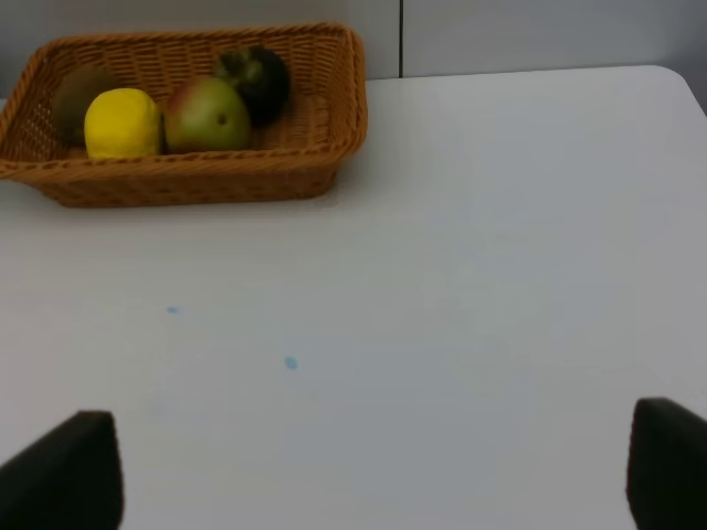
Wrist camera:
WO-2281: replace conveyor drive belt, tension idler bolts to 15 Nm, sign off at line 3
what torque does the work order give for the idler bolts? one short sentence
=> The idler bolts should be tensioned to 15 Nm.
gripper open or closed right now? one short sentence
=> The gripper is open.
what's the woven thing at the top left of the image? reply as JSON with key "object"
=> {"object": "wicker basket"}
Please compute the straight-line distance between the spot at pixel x=572, y=372 and the baskets located at x=188, y=177. (in centimetres)
=> 31.2 cm.
the depth at the baskets located at x=188, y=177 (centimetres)?
=> 51.5 cm.
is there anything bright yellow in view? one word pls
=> Yes
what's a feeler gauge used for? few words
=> Measuring small gaps
